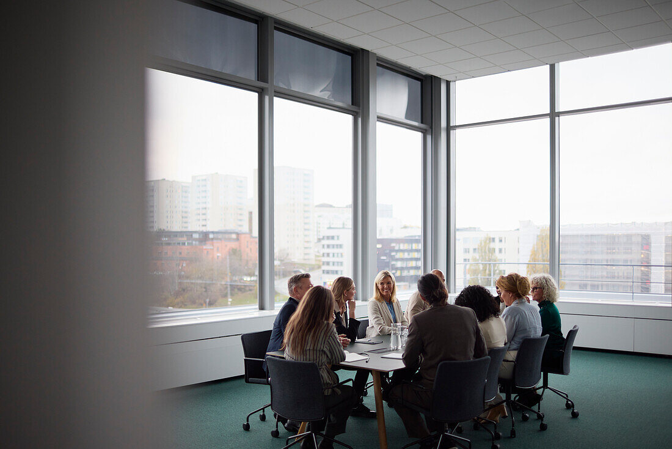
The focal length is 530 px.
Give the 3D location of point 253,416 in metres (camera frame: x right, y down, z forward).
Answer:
(-0.70, 1.64, 4.56)

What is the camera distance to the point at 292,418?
334 cm

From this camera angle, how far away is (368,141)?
25.0ft

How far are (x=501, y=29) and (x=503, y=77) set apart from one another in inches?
90.0

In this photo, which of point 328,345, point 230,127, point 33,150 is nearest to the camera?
point 33,150

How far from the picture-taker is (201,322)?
5422 millimetres

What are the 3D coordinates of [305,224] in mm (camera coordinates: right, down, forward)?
(-392, -4, 6934)

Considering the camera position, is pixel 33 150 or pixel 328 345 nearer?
pixel 33 150

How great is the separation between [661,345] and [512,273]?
382 centimetres

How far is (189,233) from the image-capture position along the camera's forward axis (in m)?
4.52

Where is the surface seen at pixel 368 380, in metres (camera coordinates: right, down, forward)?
(0.35, 1.64, 5.65)

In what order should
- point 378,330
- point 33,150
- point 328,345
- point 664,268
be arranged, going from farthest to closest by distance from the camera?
1. point 664,268
2. point 378,330
3. point 328,345
4. point 33,150

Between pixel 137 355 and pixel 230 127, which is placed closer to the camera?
pixel 137 355

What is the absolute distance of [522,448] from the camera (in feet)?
12.6

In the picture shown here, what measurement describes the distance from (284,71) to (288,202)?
162 centimetres

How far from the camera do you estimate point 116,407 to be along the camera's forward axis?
0.47 m

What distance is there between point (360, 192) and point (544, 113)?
10.3 feet

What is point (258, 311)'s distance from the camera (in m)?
6.30

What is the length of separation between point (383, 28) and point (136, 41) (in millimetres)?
6365

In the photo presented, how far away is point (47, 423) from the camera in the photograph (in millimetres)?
454

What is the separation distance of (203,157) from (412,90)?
4.40 metres

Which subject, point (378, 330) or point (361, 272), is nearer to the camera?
point (378, 330)

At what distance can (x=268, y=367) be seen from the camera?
336 cm
